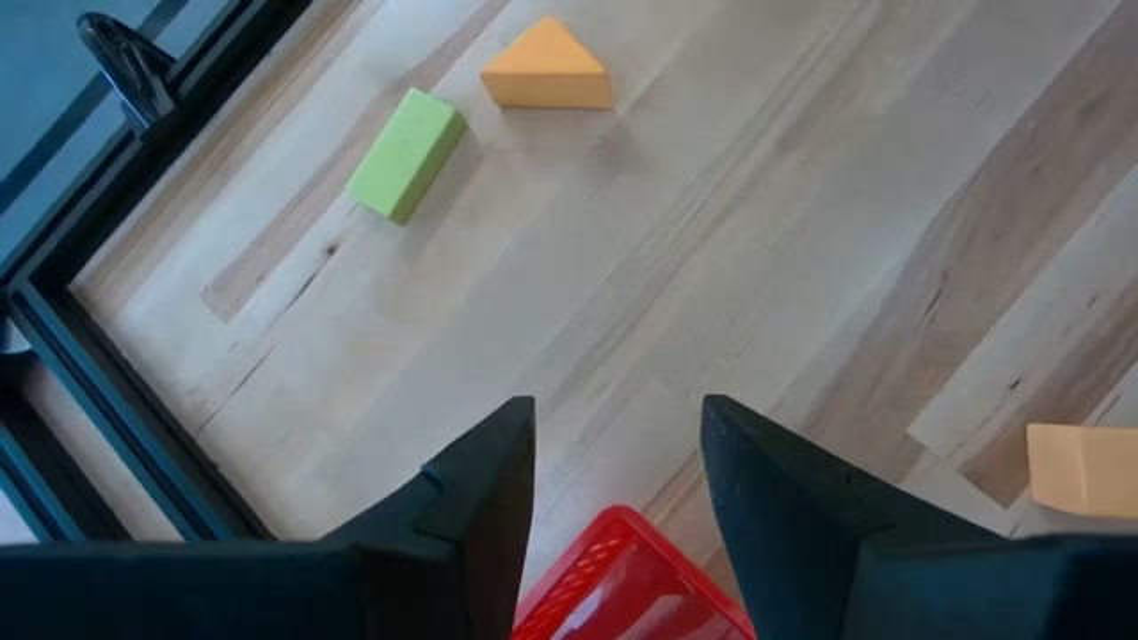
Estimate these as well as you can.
Measure the width of the block at (416, 141) from the image. [millimeters] Number only.
34

What's the z-distance of the block at (416, 141) from the camera, in millimeters? Number only.
277

Give me the longest visible dimension of the block at (416, 141). [millimeters] Number only.
61

